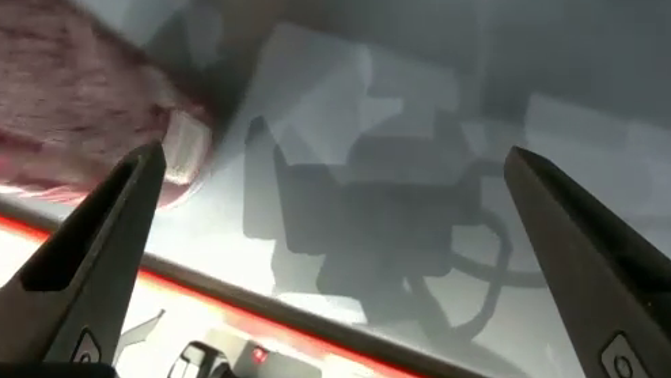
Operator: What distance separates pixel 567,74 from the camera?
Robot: 19.1 centimeters, roughly.
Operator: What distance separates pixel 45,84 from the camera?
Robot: 11.4 centimeters, roughly.
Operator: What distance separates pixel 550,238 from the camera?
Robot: 10.5 centimeters, roughly.
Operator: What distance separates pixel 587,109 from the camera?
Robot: 18.8 centimeters, roughly.
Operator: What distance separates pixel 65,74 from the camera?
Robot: 11.8 centimeters, roughly.
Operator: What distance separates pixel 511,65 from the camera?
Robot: 19.3 centimeters, roughly.
